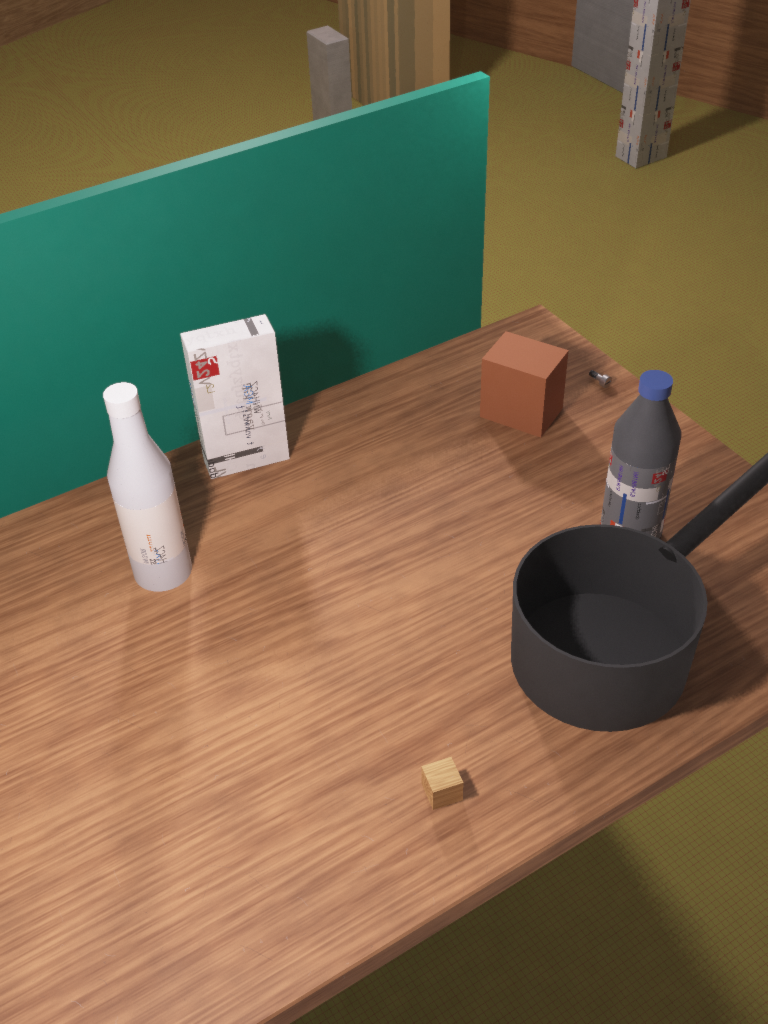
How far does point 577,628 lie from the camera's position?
1.09 m

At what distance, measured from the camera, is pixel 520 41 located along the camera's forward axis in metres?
4.05

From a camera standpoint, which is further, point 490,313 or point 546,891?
point 490,313

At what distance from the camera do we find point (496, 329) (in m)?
1.46

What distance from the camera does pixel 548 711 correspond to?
40.29 inches

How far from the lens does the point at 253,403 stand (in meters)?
1.22

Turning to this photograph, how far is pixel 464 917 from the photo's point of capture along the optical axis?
1.74 meters

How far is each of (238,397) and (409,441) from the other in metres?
0.21

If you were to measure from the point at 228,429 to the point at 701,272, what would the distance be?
2.12m

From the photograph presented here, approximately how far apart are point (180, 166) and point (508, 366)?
1.414 ft

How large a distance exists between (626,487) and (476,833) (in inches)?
14.53

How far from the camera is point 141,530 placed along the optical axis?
1.09 meters

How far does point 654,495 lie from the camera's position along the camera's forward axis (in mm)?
1105

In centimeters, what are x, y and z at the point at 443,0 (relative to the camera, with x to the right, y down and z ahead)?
(18.1, -155.6, 344.8)

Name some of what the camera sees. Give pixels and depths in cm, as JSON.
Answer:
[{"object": "box", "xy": [236, 395], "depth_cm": 120.4}]

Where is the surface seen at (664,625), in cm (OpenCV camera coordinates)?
(27.0, 10.9, 109.3)

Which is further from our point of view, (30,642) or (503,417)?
(503,417)

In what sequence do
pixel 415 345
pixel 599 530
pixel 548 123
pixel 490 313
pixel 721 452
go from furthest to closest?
pixel 548 123
pixel 490 313
pixel 415 345
pixel 721 452
pixel 599 530
